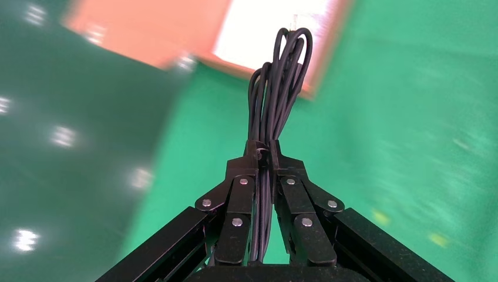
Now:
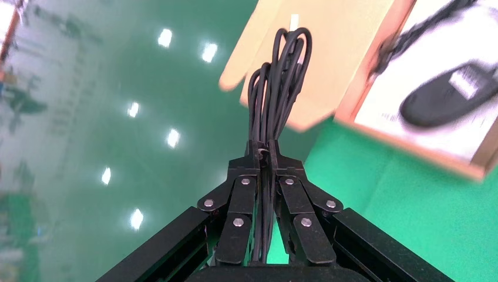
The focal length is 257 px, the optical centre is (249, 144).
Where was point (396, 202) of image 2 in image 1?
hidden
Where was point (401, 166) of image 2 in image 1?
hidden
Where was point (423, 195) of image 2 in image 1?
hidden
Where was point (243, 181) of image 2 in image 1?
on the gripper
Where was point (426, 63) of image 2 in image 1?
out of view
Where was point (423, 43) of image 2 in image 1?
out of view
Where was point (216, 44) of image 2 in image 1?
out of view
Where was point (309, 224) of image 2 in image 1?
on the gripper
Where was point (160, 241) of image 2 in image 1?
on the gripper
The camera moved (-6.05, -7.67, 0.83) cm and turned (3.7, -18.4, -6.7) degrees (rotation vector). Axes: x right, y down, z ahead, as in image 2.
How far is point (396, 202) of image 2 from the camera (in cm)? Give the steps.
In image 1: hidden, so can't triangulate
Estimated depth ~ 33.8 cm
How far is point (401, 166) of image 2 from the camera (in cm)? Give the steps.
In image 1: hidden, so can't triangulate
Estimated depth ~ 34.4 cm
